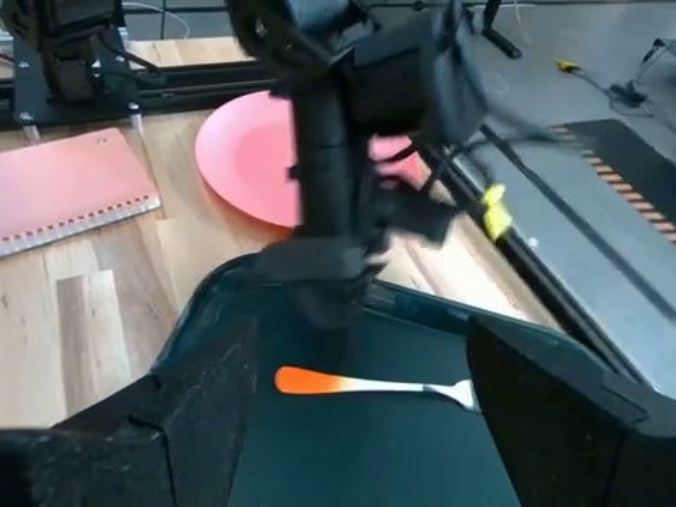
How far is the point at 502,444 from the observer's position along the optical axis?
0.090 m

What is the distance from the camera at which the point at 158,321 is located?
0.363 meters

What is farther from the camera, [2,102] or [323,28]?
[2,102]

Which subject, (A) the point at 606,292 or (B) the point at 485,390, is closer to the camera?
(B) the point at 485,390

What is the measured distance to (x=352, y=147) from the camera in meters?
0.289

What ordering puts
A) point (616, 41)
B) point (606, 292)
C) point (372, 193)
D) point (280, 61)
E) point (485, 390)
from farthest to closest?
1. point (616, 41)
2. point (606, 292)
3. point (372, 193)
4. point (280, 61)
5. point (485, 390)

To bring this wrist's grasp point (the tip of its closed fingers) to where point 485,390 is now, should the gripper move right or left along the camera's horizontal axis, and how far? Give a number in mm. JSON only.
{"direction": "right", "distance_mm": 23}

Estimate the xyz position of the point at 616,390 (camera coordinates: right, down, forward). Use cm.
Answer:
(4.2, 2.1, 7.0)

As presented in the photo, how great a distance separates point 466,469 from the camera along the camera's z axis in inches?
13.04

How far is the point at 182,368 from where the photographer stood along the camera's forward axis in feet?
0.243

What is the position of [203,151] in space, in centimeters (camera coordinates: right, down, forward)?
(-14.4, -10.9, 48.4)

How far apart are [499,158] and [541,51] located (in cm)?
138.3

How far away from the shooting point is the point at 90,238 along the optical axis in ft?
1.322

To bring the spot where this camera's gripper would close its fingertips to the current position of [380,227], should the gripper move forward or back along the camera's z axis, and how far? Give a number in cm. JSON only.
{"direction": "forward", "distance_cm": 20.6}

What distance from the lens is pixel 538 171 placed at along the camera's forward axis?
214.6 cm

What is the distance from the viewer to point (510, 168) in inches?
83.67

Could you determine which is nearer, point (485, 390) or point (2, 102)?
point (485, 390)

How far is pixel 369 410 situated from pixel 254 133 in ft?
1.145

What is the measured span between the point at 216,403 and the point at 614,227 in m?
2.262

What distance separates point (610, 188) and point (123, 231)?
7.558ft

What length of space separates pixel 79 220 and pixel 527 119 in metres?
2.479

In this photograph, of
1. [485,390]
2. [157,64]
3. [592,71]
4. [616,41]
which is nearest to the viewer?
[485,390]

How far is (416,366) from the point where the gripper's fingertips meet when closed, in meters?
0.283

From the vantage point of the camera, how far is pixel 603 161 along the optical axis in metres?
2.307

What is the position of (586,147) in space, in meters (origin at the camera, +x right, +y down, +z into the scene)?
(1.267, -0.543, 2.356)

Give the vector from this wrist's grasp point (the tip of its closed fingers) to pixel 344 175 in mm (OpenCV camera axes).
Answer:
(-3, -67, 179)

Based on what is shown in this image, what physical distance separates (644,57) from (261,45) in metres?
3.922
